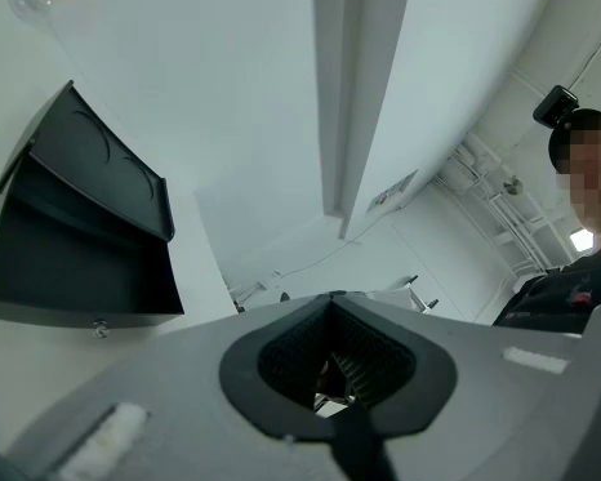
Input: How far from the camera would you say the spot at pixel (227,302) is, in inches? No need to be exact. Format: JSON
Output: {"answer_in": 21}
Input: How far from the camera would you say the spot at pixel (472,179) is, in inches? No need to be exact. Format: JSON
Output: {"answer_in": 59}
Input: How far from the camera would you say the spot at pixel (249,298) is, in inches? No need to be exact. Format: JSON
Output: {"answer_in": 81}
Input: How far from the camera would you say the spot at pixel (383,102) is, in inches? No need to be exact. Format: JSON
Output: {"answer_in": 19}
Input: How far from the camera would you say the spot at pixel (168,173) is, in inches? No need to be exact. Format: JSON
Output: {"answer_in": 20}
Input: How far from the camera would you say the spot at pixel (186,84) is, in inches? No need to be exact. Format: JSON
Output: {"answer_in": 13}
